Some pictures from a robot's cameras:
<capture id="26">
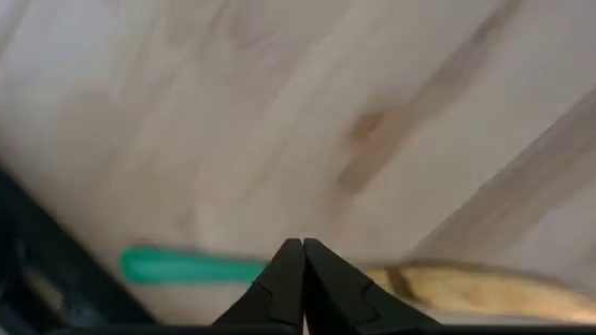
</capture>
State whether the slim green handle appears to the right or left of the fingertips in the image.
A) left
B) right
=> A
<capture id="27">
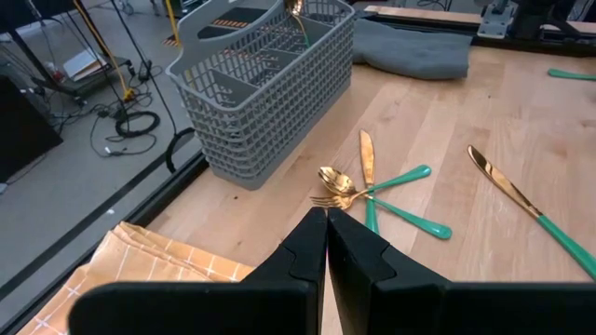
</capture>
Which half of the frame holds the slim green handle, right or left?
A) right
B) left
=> A
